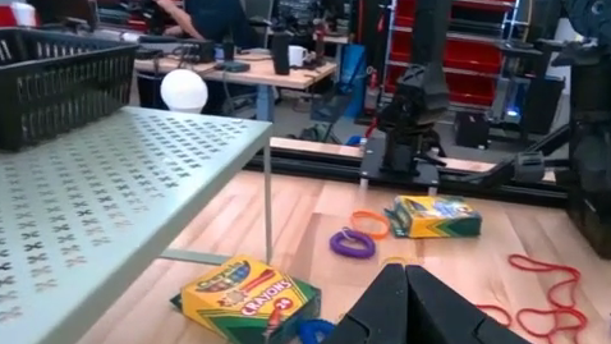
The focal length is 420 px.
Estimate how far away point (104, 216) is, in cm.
19.8
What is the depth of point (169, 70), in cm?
168.0
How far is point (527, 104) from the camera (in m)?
3.59
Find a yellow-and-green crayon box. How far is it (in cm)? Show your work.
Position in the image: (246, 301)
Opposite edges: (227, 338), (268, 265)
Size in pixels = √((268 − 227)² + (338 − 265)²) = 84 px
Physical size ≈ 7.4 cm
Distance from the camera = focal length × physical size / size in pixels = 420 × 7.4 / 84 = 37.0 cm
